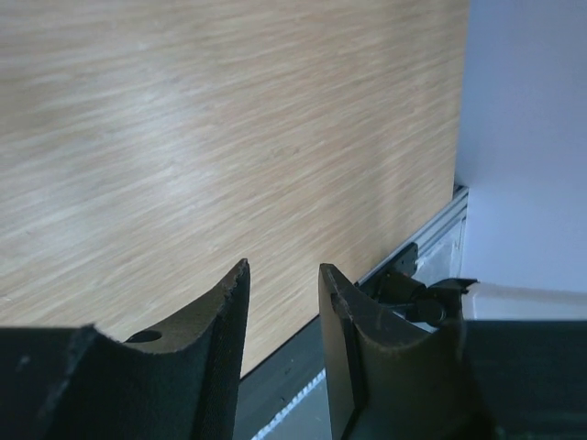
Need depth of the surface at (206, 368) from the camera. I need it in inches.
2.6
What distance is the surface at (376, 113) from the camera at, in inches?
18.6
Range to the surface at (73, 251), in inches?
10.6
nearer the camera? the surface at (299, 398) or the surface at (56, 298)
surface at (56, 298)
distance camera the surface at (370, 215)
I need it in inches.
21.1
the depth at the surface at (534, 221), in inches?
27.2
